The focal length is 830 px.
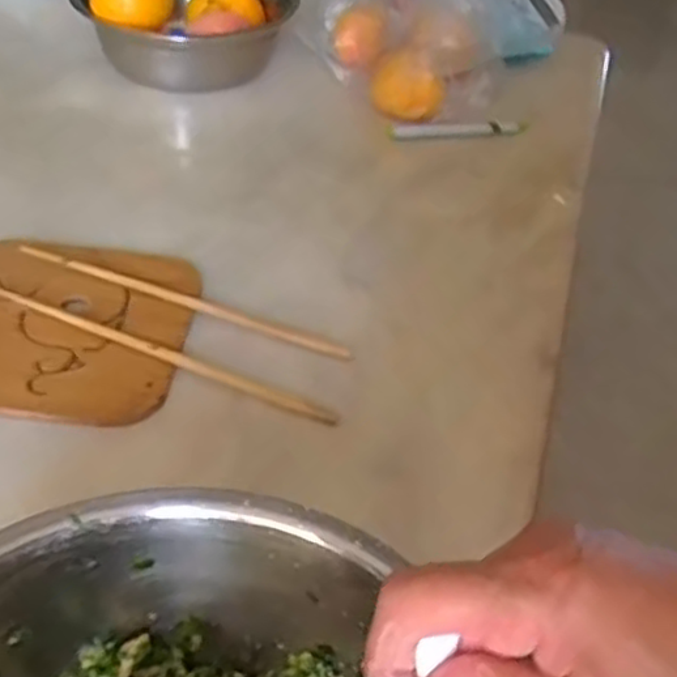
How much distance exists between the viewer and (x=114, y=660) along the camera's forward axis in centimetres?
33.2

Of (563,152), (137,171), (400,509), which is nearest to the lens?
(400,509)

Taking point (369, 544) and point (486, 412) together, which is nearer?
point (369, 544)

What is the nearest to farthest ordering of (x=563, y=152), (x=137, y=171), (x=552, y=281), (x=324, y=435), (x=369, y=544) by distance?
(x=369, y=544)
(x=324, y=435)
(x=552, y=281)
(x=137, y=171)
(x=563, y=152)

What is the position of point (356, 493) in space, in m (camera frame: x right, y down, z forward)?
(0.010, 0.085, 0.450)

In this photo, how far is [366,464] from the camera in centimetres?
47.0

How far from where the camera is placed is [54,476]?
1.459ft

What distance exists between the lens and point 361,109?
30.99 inches

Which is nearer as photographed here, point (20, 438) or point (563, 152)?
point (20, 438)

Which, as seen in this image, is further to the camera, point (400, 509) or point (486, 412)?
point (486, 412)

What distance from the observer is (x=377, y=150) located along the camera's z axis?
2.394 ft

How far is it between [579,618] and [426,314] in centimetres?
37.6

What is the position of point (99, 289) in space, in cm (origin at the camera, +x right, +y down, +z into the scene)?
(-16.0, -3.3, 56.0)

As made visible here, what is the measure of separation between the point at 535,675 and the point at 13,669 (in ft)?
0.744

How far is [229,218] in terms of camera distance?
0.625m

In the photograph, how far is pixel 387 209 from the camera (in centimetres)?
65.7

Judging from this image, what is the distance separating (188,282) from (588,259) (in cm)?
79.6

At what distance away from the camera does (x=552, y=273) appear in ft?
2.037

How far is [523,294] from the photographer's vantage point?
1.951 feet

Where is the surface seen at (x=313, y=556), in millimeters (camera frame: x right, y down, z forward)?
(-10, 82, 312)

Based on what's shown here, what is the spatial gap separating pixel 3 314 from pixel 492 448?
1.041 feet

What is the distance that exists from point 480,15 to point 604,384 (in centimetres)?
52.9

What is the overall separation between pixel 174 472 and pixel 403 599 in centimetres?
26.5
